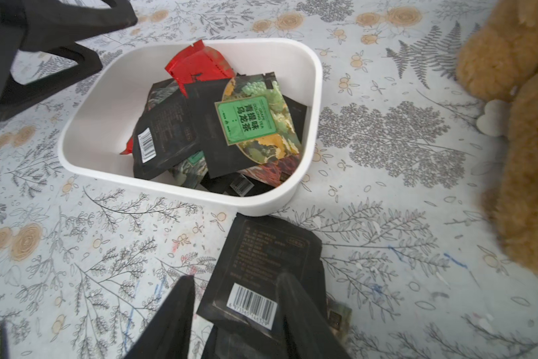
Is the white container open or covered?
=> It is open at the top.
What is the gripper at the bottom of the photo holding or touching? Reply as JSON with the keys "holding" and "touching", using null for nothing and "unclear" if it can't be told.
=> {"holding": "unclear", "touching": "unclear"}
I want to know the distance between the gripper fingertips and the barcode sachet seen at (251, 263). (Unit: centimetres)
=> 9.1 cm
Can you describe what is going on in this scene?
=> A white plastic container with several sachets in it sits on a pale cloth printed with plants, and more dark sachets lie on the cloth in front of it. Black gripper fingers reach in at the bottom, and another black gripper-like part shows at the top left. Part of a fuzzy brown plush toy is visible on the right.
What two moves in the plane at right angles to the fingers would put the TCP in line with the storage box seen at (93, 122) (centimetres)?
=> 16.1 cm to the left and 1.1 cm up
